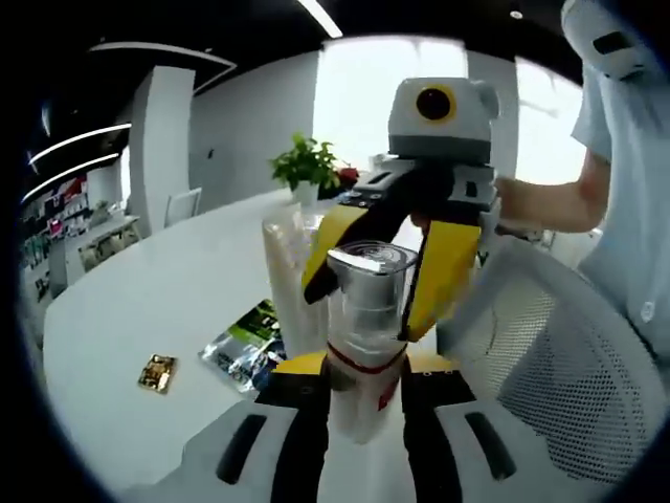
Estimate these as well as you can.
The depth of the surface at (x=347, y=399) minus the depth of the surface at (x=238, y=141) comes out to -216.5 centimetres.
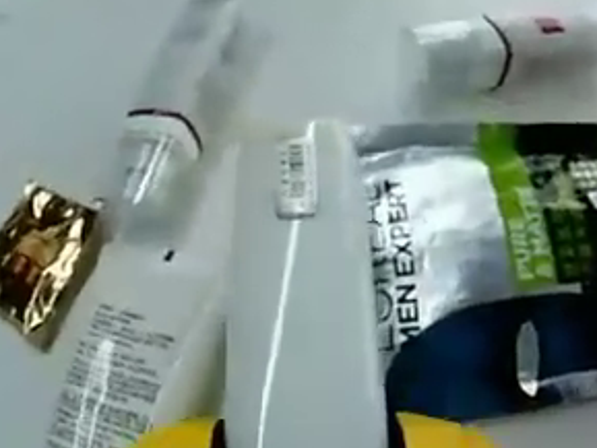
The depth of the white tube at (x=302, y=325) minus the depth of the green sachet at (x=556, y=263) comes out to -3.6 centimetres.
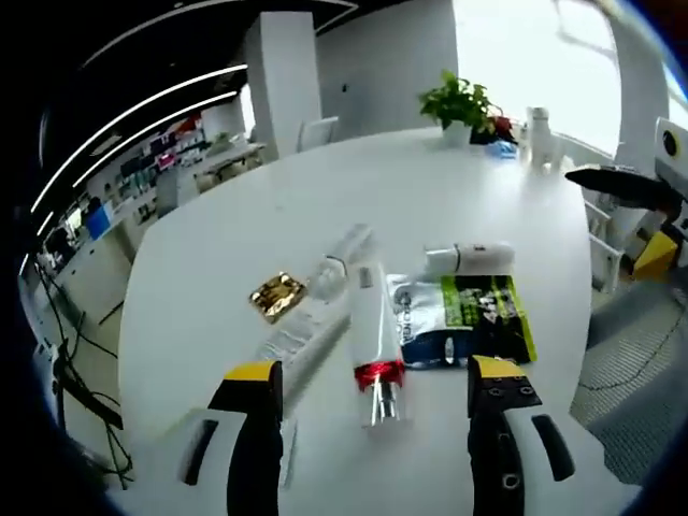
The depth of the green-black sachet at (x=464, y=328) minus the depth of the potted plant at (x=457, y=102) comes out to -54.7 centimetres.
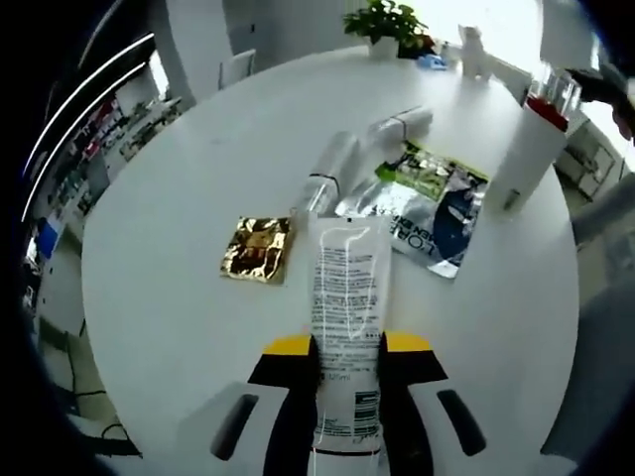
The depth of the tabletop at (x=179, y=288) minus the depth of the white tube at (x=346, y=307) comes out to 5.0 centimetres.
